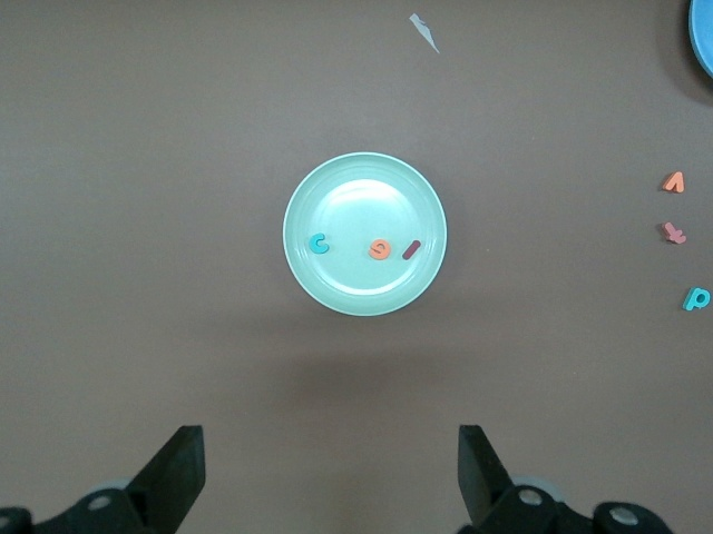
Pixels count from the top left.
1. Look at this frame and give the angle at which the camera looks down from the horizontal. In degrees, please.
83 degrees
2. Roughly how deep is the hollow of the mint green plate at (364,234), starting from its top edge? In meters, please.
0.02 m
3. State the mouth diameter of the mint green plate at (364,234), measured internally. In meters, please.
0.19 m
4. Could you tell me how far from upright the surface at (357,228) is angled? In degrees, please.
89 degrees
